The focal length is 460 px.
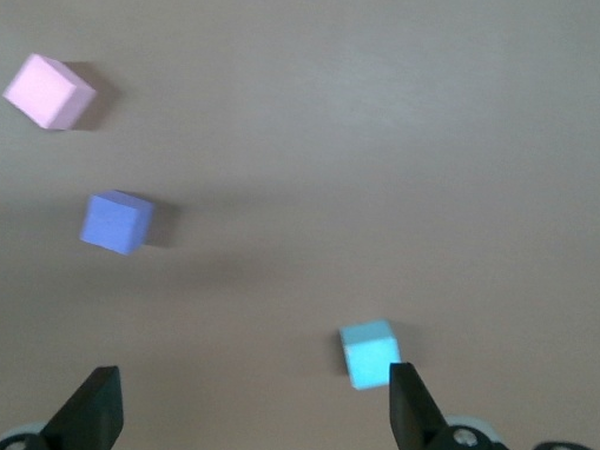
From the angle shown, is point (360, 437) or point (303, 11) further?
point (360, 437)

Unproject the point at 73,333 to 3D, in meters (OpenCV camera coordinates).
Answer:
(-0.317, 0.153, 0.634)

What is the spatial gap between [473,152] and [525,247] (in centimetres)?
14.7

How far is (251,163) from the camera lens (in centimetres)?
58.7

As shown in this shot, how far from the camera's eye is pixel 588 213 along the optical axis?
60.1cm

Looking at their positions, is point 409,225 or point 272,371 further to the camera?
point 272,371

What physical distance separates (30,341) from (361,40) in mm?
608

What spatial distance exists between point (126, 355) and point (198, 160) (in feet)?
0.965

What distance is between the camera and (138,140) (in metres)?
0.581

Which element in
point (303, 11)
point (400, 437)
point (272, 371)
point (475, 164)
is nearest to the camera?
point (400, 437)

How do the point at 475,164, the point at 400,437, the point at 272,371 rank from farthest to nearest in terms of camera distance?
the point at 272,371 → the point at 475,164 → the point at 400,437

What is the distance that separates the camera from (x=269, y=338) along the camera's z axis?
2.086ft

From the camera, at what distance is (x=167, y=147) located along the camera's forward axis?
0.583 meters

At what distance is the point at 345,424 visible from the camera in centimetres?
66.3

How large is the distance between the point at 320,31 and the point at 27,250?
1.592 feet

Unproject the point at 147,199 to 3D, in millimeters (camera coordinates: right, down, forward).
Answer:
(-201, -34, 597)

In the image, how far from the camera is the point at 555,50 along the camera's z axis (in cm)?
55.9

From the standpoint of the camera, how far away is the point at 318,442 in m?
0.669

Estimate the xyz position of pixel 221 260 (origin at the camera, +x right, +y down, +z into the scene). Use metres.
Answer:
(-0.106, 0.048, 0.613)

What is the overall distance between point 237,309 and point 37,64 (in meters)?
0.391

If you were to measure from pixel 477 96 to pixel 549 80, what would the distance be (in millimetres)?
90

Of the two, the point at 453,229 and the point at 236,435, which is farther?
the point at 236,435

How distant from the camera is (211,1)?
0.546 meters
